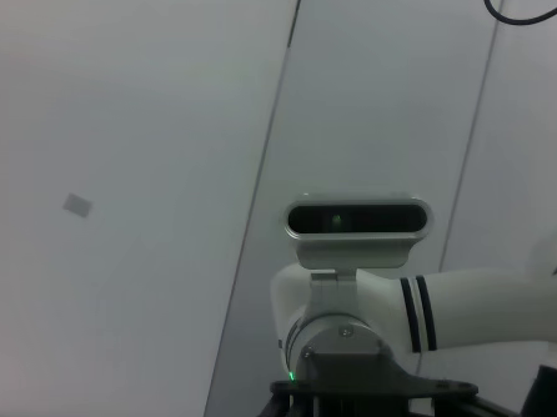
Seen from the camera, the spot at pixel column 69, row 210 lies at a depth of 83 centimeters.
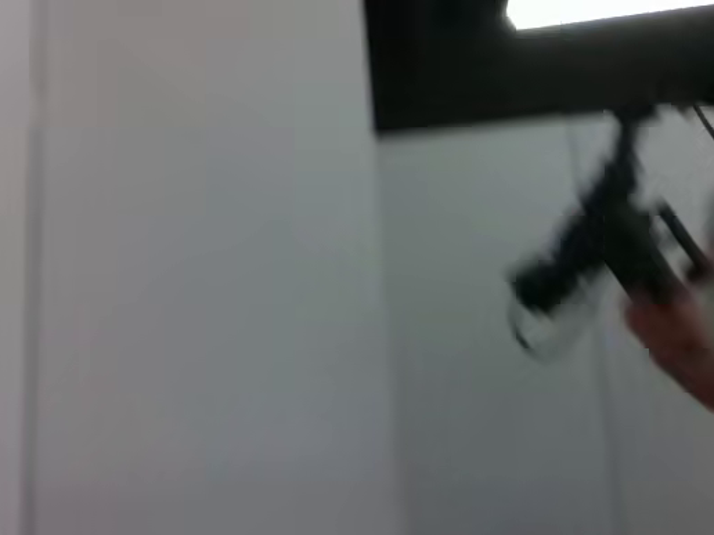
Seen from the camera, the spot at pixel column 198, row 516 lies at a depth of 85 centimeters.
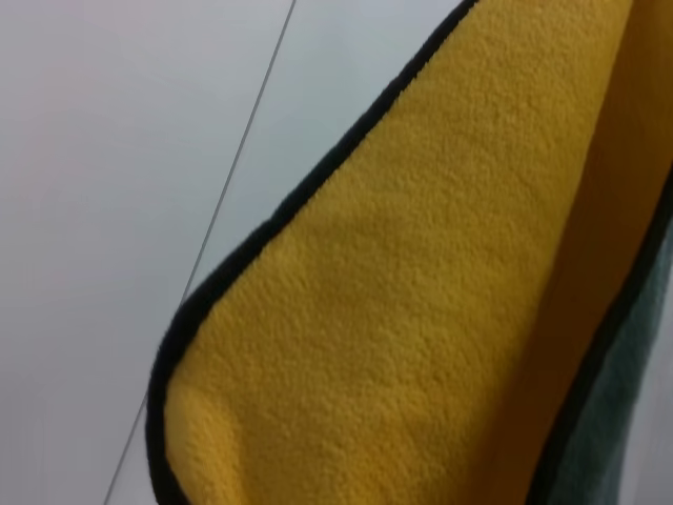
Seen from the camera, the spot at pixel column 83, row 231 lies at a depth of 47 centimeters.
